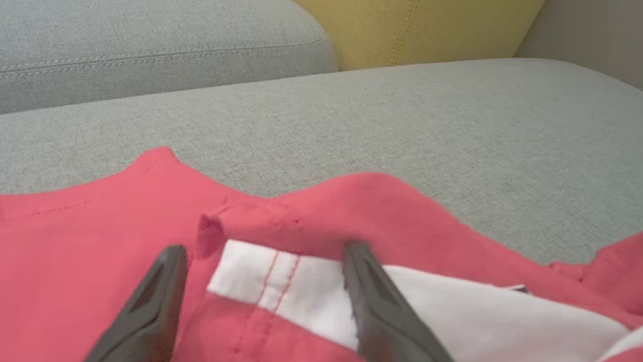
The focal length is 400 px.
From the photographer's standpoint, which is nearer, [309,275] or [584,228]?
[309,275]

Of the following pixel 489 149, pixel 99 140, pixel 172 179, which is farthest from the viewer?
pixel 489 149

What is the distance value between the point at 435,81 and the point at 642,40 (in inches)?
16.62

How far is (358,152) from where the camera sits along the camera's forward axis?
249 millimetres

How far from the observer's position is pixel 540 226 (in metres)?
0.231

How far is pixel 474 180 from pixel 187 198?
0.174m

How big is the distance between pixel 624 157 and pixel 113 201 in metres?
0.366

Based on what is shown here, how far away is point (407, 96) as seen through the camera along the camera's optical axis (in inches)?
13.52

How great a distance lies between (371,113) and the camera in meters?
0.301

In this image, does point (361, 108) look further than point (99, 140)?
Yes

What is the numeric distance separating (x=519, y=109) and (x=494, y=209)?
0.167 metres

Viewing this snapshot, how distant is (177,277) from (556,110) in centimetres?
38.9

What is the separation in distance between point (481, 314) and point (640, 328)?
0.173 feet

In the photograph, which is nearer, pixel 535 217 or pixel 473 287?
pixel 473 287

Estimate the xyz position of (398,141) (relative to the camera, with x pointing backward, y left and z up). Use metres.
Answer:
(-0.270, -0.049, 0.025)

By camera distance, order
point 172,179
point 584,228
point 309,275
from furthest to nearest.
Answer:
1. point 584,228
2. point 172,179
3. point 309,275

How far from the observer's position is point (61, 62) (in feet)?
1.192

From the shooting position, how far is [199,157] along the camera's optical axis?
0.216m

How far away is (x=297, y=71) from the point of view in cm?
52.8

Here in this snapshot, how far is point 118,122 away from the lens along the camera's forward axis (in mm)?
240

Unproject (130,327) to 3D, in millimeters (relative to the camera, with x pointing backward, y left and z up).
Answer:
(-71, 37, -29)

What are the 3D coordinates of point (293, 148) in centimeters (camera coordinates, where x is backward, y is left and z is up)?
(-24.0, 1.7, 1.9)

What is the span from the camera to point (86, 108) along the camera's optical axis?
25.2 cm
